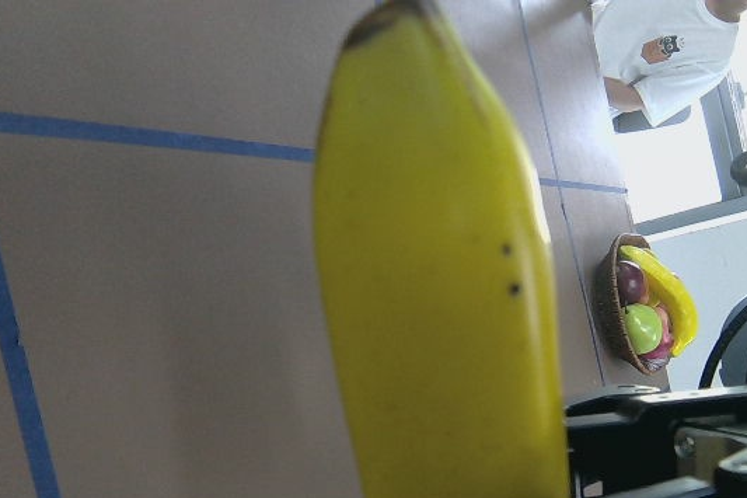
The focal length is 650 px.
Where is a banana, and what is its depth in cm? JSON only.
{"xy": [433, 239], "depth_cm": 9.3}
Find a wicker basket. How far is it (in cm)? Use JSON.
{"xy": [607, 309], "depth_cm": 98.1}
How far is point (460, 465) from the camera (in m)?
0.107
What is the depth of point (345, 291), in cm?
10.1
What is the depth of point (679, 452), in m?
0.157
